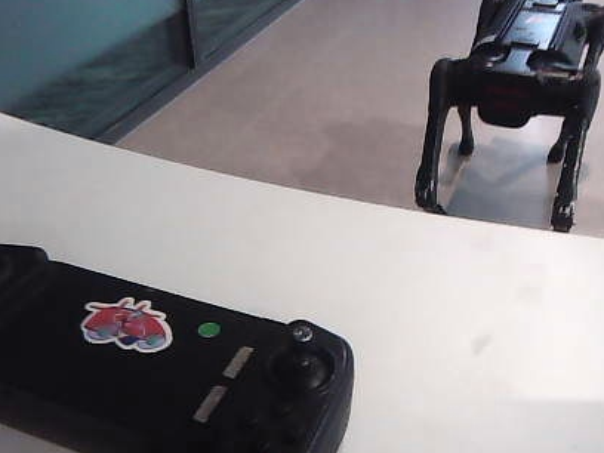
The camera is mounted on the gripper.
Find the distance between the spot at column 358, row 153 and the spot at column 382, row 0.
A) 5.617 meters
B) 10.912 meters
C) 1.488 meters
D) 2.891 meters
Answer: C
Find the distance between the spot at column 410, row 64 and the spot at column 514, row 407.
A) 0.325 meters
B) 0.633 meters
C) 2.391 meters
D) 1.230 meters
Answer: C
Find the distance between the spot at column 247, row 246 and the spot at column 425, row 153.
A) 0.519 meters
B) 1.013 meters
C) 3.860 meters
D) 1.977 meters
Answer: B
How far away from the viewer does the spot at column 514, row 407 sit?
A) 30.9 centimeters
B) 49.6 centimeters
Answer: A
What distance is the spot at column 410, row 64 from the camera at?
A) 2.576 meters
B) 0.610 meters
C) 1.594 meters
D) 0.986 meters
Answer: A
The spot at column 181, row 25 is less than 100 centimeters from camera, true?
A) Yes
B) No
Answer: B
